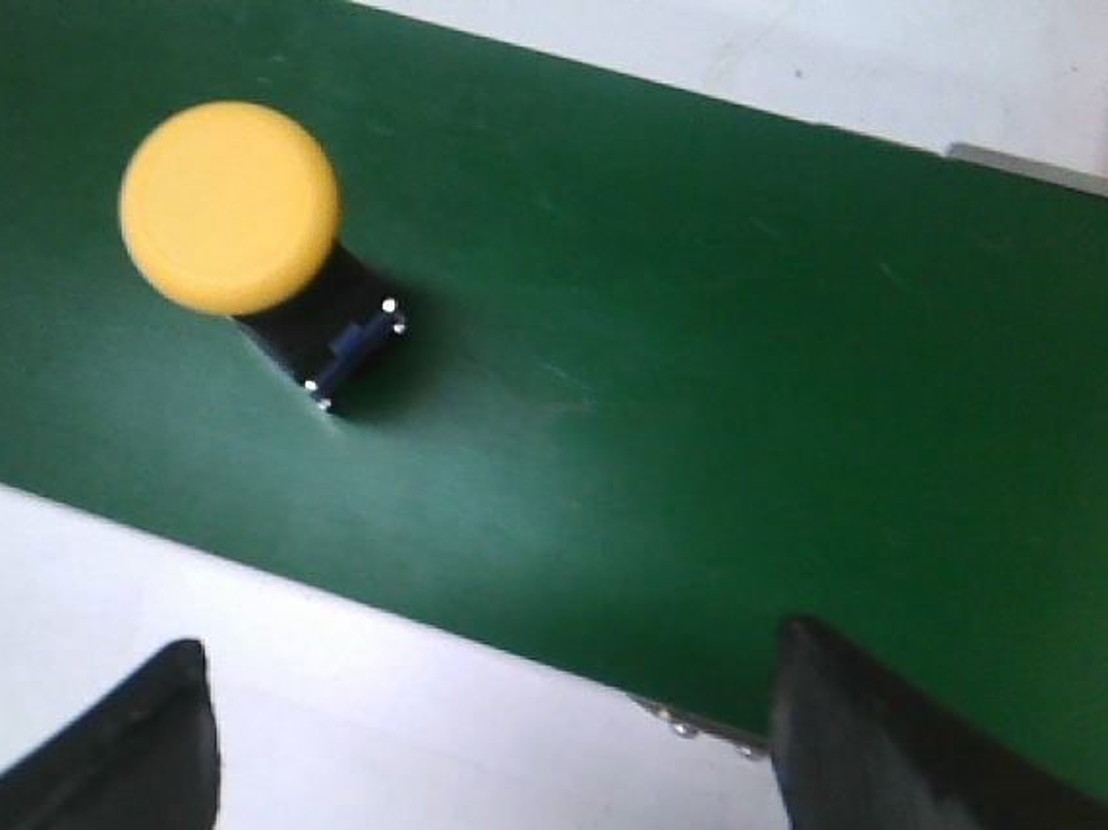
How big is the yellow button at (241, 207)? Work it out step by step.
Physical size ≈ 3.6 cm
Edge pixels: (120, 207), (337, 207)
Apparent size = 337 - 120 = 217 px
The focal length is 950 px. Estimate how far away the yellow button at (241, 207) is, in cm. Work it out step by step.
Distance from the camera = focal length · physical size / apparent size = 950 · 3.6 / 217 = 15.8 cm
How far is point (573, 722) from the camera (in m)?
0.286
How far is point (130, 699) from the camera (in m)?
0.098
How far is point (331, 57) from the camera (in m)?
0.252
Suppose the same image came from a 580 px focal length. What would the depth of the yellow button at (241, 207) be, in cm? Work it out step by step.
Distance from the camera = focal length · physical size / apparent size = 580 · 3.6 / 217 = 9.6 cm
